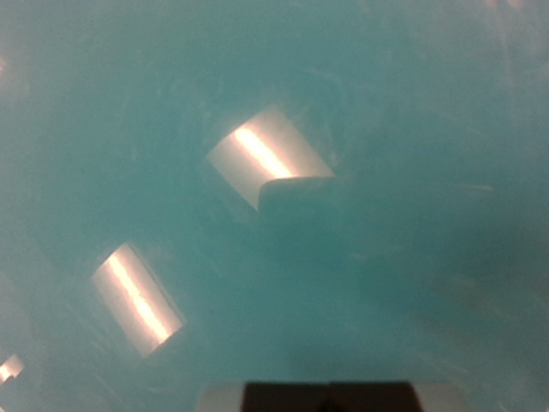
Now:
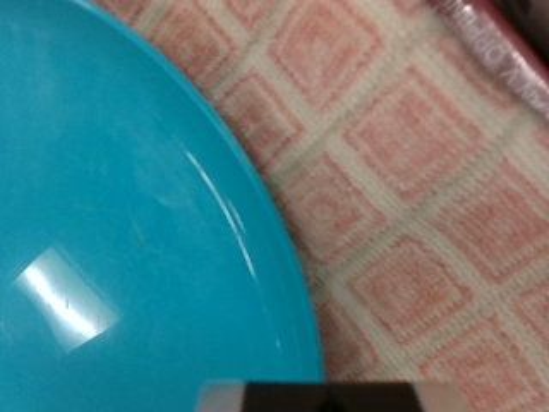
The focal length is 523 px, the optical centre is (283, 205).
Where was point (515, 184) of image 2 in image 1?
out of view
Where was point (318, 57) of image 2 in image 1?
out of view
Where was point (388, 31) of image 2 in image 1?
out of view
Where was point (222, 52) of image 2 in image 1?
out of view
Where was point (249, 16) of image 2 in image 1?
out of view
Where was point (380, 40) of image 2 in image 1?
out of view
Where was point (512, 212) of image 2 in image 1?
out of view
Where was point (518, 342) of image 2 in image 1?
out of view
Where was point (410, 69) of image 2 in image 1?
out of view
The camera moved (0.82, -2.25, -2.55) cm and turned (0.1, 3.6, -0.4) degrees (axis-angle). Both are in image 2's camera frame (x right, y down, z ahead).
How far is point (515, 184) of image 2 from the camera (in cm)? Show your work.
Match in image 1: out of view, so can't triangulate
Depth by eye ~ 9.0 cm
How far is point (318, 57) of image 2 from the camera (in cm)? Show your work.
Match in image 1: out of view, so can't triangulate
Depth by eye ~ 10.3 cm
